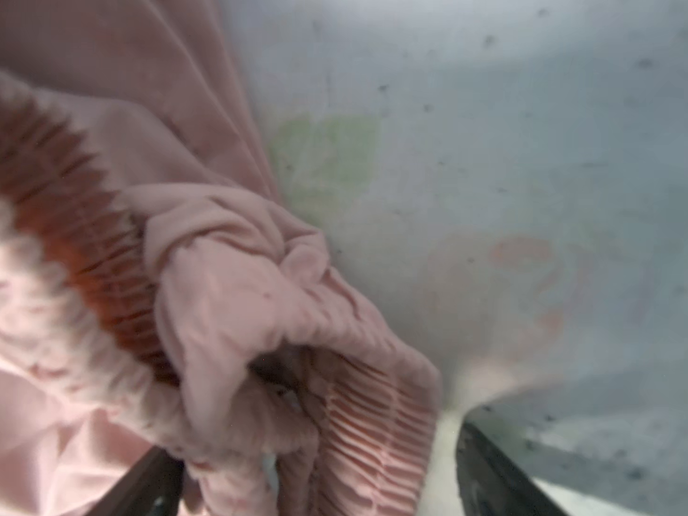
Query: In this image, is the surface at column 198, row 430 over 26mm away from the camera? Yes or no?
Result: Yes
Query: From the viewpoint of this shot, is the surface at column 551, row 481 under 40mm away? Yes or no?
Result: No
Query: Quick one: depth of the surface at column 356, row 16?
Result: 76mm
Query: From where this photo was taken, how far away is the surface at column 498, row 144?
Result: 77mm
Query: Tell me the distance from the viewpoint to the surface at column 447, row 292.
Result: 89mm
